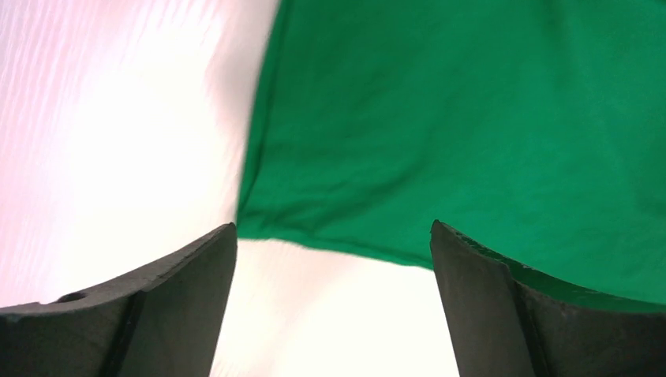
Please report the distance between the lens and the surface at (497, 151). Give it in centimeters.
22.6

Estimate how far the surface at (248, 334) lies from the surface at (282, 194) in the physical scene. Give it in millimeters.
123

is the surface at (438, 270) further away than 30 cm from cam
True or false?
False.

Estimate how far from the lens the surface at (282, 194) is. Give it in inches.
8.3

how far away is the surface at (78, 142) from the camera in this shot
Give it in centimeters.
17.8

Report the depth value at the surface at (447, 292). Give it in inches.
4.9

